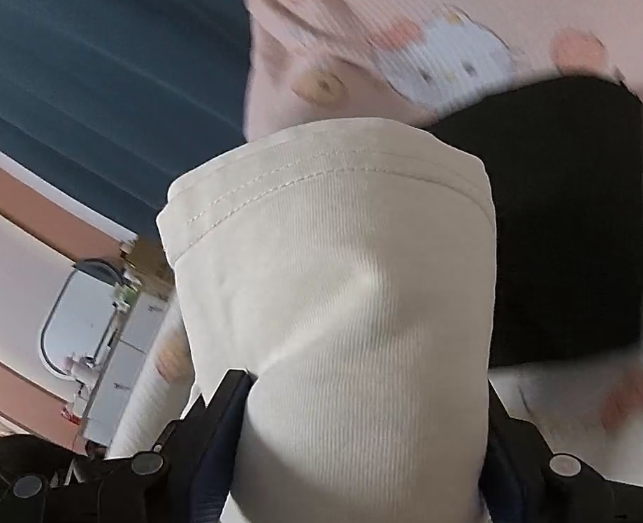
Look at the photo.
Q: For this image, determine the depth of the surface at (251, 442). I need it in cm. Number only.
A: 9.3
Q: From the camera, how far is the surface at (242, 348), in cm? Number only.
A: 10.7
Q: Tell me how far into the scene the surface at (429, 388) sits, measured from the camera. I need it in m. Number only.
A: 0.087
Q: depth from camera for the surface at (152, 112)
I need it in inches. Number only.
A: 34.2
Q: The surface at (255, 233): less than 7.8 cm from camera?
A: No.
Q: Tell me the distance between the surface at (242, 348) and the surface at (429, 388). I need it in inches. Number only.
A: 1.9
